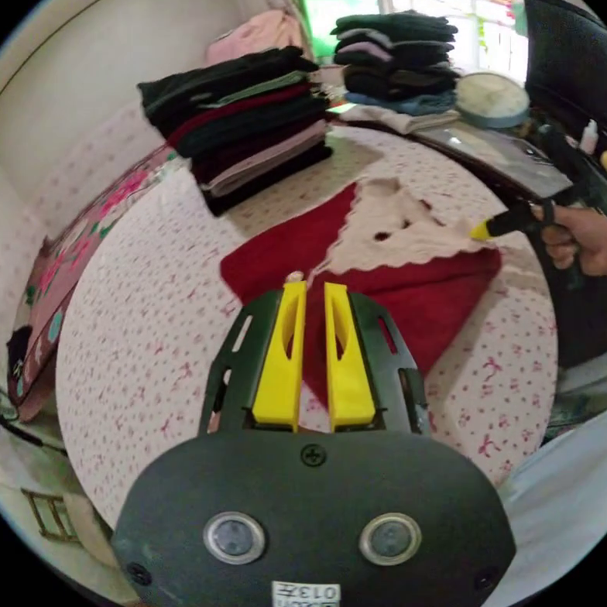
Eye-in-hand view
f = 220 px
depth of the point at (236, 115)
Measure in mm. roughly 339 mm
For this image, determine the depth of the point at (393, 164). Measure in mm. roughly 469 mm
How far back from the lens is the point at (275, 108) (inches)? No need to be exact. roughly 14 in
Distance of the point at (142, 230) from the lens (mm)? roughly 589 mm
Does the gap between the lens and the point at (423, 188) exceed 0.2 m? yes
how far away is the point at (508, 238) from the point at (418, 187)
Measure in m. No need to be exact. roughly 0.23 m
